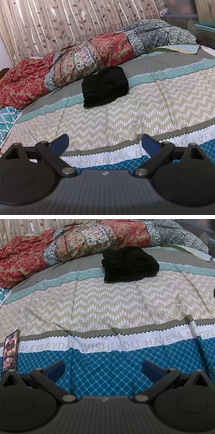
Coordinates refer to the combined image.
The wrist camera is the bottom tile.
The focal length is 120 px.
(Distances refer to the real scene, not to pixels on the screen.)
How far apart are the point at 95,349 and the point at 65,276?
1.289ft

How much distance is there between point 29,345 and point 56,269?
1.515ft

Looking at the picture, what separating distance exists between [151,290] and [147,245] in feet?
1.532

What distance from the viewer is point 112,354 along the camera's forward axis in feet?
0.813

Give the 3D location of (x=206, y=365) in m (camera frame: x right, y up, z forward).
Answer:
(0.208, -0.079, 0.187)

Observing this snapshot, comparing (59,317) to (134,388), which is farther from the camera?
(59,317)

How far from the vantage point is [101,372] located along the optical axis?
223mm

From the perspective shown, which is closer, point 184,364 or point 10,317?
point 184,364

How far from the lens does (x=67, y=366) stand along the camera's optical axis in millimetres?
230

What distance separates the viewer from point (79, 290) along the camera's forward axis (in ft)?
1.349

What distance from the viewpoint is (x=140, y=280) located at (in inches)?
16.09

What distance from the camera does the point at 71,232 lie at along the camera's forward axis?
0.666 metres

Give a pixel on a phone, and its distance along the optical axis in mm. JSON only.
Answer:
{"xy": [10, 349], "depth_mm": 277}

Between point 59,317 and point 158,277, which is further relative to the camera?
point 158,277

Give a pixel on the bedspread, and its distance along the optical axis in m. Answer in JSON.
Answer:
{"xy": [101, 305], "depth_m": 0.347}

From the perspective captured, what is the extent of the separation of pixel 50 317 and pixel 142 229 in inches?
27.97

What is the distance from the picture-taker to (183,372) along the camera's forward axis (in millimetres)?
192

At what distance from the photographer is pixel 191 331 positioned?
0.241 meters

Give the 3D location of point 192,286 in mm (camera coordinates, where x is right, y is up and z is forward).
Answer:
(305, 149, 349)
